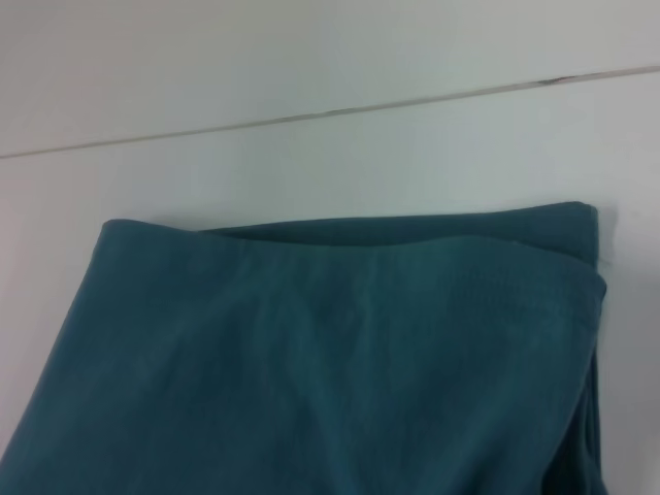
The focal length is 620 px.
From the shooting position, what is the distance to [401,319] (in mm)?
245

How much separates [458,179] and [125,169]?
213 millimetres

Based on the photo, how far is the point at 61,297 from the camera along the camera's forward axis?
0.360 m

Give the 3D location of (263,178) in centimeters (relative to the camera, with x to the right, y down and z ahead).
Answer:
(-3.9, -3.9, 33.8)

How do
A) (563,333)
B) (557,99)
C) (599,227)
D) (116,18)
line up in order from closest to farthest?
(563,333), (599,227), (557,99), (116,18)

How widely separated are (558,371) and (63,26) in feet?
1.512

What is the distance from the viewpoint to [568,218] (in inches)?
9.85

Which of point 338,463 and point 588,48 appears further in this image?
point 588,48

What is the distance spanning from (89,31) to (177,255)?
267 millimetres

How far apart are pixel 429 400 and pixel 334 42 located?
0.225m

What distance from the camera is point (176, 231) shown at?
0.313 m

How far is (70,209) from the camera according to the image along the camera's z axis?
0.392 metres

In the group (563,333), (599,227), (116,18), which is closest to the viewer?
(563,333)

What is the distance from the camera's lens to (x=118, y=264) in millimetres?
311

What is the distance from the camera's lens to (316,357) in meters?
0.249

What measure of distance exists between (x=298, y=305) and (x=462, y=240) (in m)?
0.074

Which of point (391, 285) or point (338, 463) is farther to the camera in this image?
point (391, 285)

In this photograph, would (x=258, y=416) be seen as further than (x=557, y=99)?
No

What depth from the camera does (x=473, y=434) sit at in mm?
211

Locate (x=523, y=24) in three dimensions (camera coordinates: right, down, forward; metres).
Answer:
(0.093, -0.112, 0.312)

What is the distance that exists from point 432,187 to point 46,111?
308 mm

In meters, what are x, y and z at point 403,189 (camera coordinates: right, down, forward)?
(0.032, -0.029, 0.298)

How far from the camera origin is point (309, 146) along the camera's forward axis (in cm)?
33.4
